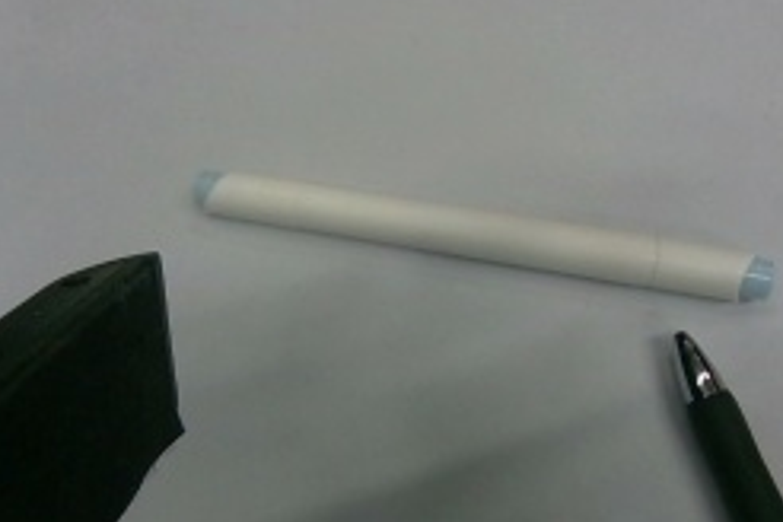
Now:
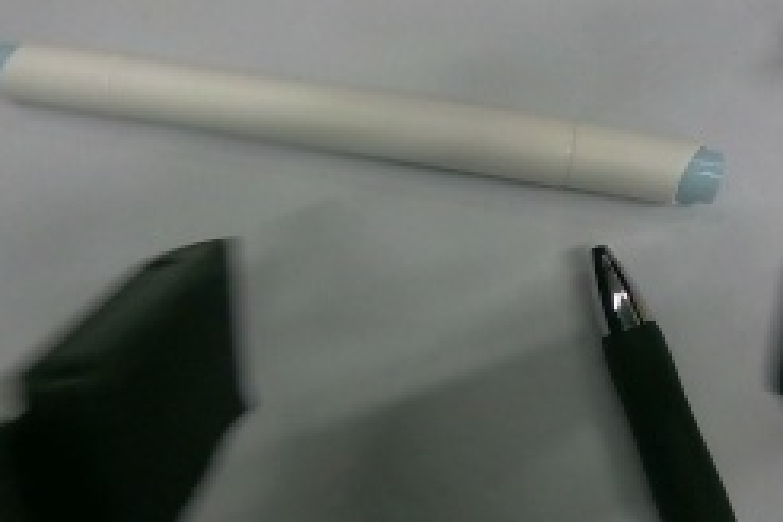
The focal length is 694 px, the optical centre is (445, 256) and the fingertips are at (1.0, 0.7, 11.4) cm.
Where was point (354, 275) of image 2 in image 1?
[483, 354]
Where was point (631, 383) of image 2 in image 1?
[715, 439]
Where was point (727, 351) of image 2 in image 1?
out of view
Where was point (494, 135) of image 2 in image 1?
[596, 245]
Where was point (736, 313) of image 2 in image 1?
out of view
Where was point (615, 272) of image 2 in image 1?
[696, 352]
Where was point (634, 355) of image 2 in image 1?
[715, 415]
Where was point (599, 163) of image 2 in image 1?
[678, 269]
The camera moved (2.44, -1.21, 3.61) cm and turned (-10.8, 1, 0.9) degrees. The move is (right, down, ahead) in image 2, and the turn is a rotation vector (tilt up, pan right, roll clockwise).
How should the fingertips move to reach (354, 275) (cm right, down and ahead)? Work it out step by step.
Same point in image 1: (483, 354)
Lens distortion: small
With the camera's turn undone = (483, 354) rotated by (10.8, -1, -0.9) degrees = (471, 222)
Shift in x = 471 − 354 = 117 px
Pixels from centre = 471 − 445 = 26 px
Depth = (focal length × move right − pixels from centre × move ahead) / shift = (694 × 2.44 − 26 × 3.61) / 117 = (1693.36 − 93.86) / 117 = 1599.5 / 117 = 13.7 cm
Right of the camera = (x − centre x) × depth / focal length = (354 − 445) × 13.7 / 694 = -1.8 cm
Down from the camera = (y − centre y) × depth / focal length = (275 − 256) × 13.7 / 694 = 0.4 cm
From the fingertips = (right, down, depth) − fingertips = (-1.8, 0.4, 13.7) − (1.0, 0.7, 11.4) = (-2.8, -0.3, 2.3) cm
Is that point where the fingertips would close? no
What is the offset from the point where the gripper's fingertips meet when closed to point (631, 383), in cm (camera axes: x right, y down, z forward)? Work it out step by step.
Same point in image 1: (715, 439)
Lens distortion: small
With the camera's turn undone = (715, 439) rotated by (10.8, -1, -0.9) degrees = (695, 299)
Shift in y = 299 − 383 = -84 px
Pixels from centre = 299 − 256 = 43 px
Depth = (focal length × move down − pixels from centre × move ahead) / shift = (694 × (-1.21) − 43 × 3.61) / (-84) = (-839.74 − 155.23) / (-84) = -994.97 / (-84) = 11.8 cm
Right of the camera = (x − centre x) × depth / focal length = (631 − 445) × 11.8 / 694 = 3.2 cm
Down from the camera = (y − centre y) × depth / focal length = (383 − 256) × 11.8 / 694 = 2.2 cm
From the fingertips = (right, down, depth) − fingertips = (3.2, 2.2, 11.8) − (1.0, 0.7, 11.4) = (2.2, 1.5, 0.4) cm
Is that point where the fingertips would close? maybe
